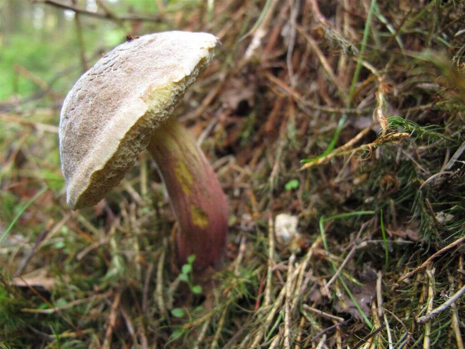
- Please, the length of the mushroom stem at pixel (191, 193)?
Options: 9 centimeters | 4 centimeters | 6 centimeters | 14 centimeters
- 6 centimeters
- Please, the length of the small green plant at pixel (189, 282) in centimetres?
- 3 centimeters.
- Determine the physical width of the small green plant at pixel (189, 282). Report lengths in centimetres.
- 1 centimeter.
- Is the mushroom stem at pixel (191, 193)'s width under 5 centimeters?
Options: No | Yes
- Yes
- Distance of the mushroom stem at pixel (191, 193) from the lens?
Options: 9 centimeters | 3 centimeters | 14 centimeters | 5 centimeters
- 14 centimeters
